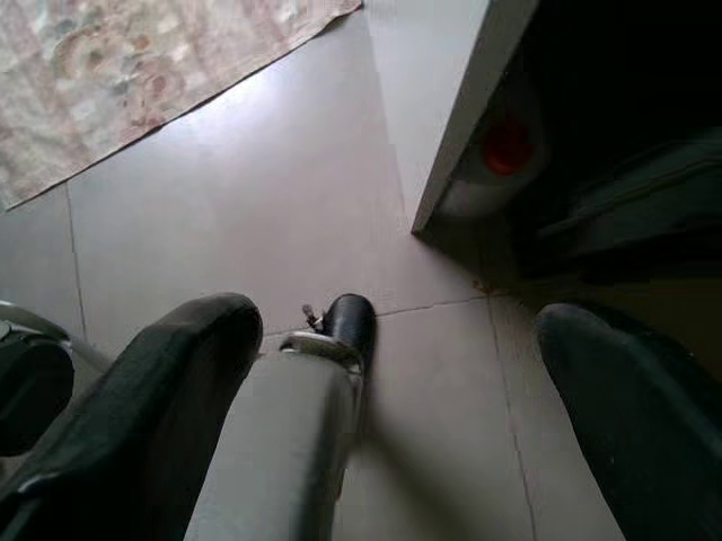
Could you estimate how far point (10, 105) is from the camera?
Answer: 70.1 cm
How far away from the viewer does point (345, 269) sit?
Answer: 64.4 cm
How long would a straight line from point (382, 404) to point (181, 82) be?
Answer: 56.0 cm
Need depth of point (243, 140) from the camera.
Answer: 66.7 cm
Does point (371, 160) lie beyond 30 cm of the camera? Reply YES or NO.
Answer: YES
